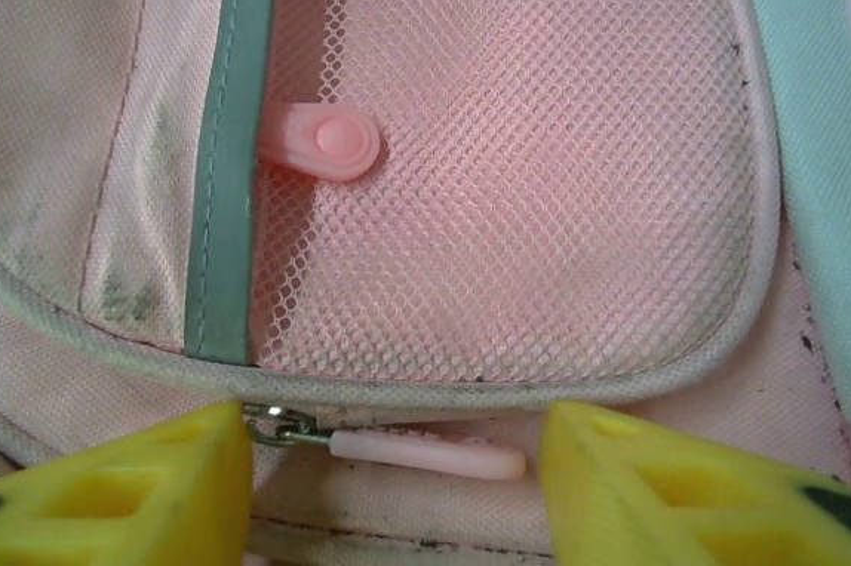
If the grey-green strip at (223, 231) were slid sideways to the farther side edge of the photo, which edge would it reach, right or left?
right
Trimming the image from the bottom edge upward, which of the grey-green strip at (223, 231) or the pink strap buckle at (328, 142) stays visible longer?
the pink strap buckle
